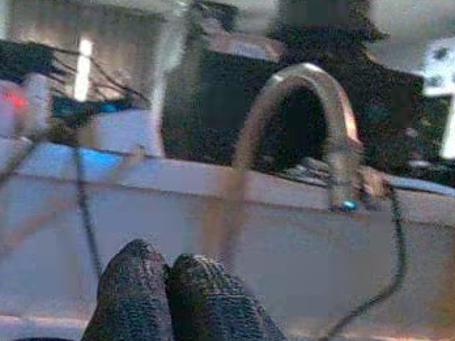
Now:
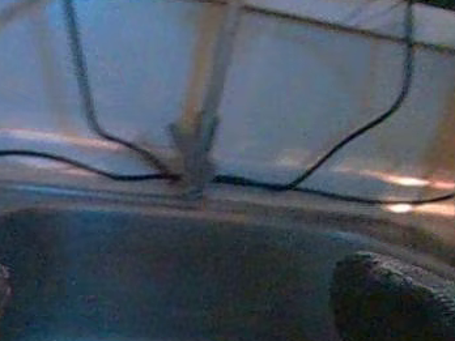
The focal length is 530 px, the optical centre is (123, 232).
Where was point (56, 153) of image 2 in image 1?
[75, 338]
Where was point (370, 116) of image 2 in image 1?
[373, 287]
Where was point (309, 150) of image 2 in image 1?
[316, 320]
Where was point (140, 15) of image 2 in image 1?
[151, 215]
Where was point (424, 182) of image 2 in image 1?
out of view
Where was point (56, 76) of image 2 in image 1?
[77, 271]
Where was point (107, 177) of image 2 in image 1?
out of view
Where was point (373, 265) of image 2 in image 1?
on the gripper
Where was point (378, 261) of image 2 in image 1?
on the gripper
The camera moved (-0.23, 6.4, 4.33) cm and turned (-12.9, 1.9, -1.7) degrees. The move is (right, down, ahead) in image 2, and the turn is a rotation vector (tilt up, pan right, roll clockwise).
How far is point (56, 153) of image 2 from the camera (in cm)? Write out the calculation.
Match in image 1: (75, 338)
Lens distortion: small
Without the rotation = (75, 338) rotated by (12.9, -1.9, 1.7) degrees = (57, 216)
Disparity in y = 216 - 153 = 63 px
Pixels from centre = 216 - 232 = -16 px
Depth = (focal length * move down - pixels from centre * move ahead) / disparity = (530 * 6.4 - (-16) * 4.33) / 63 = (3392 - (-69.28)) / 63 = 3461.28 / 63 = 54.9 cm
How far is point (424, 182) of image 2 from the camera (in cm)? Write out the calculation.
Match in image 1: out of view, so can't triangulate
Depth ~ 66.3 cm
